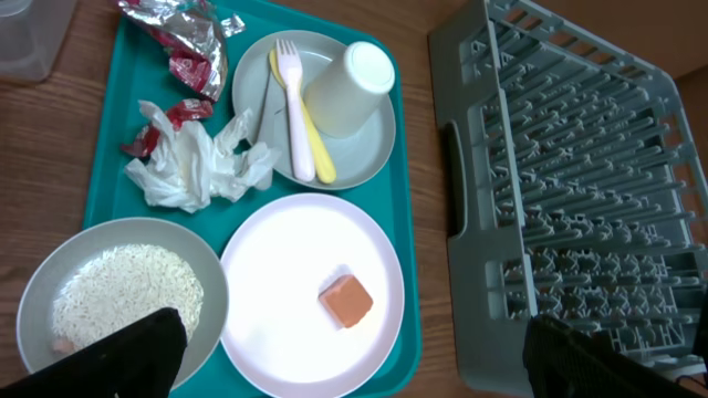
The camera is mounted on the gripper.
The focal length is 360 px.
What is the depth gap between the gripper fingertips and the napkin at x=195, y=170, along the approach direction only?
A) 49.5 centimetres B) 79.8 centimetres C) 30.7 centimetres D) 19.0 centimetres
D)
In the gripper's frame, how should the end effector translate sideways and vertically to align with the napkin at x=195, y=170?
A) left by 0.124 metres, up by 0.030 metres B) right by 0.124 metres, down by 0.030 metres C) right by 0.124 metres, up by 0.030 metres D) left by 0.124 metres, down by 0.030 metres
D)
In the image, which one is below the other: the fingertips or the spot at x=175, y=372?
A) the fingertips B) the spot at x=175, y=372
B)
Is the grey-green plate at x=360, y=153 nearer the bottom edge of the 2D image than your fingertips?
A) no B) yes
A)
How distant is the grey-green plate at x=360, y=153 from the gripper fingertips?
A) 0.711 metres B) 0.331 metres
B)
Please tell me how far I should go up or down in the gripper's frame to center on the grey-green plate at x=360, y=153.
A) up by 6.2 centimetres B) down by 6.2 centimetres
B)
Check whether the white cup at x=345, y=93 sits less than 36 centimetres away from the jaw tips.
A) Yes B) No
A)
